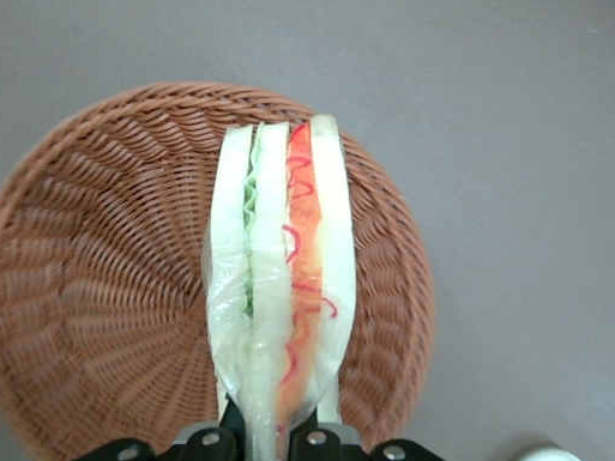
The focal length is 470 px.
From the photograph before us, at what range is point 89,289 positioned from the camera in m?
0.331

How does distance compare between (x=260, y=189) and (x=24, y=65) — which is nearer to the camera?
(x=260, y=189)

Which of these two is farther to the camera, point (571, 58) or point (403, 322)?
point (571, 58)

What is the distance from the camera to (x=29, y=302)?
315 mm

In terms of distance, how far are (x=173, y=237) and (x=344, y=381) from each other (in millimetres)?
161

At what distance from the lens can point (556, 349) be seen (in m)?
0.355

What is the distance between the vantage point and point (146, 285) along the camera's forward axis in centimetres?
33.0

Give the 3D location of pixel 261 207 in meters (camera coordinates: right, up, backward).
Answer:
(-0.015, 0.007, -0.156)

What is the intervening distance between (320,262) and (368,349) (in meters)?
0.201

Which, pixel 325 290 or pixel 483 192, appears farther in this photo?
pixel 483 192

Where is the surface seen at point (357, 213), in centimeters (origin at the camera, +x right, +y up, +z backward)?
(3.4, 1.1, -31.0)

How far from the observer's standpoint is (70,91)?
0.335 m

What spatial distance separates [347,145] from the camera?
282mm

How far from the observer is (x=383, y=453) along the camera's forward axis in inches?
4.19

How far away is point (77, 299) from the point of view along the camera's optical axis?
33.3cm

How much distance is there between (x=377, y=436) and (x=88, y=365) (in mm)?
214

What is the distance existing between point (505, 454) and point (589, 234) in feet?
0.609

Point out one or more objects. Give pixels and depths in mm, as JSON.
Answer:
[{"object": "reddish-brown basket", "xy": [94, 308], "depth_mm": 333}, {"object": "sandwich", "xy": [277, 308], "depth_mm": 139}]
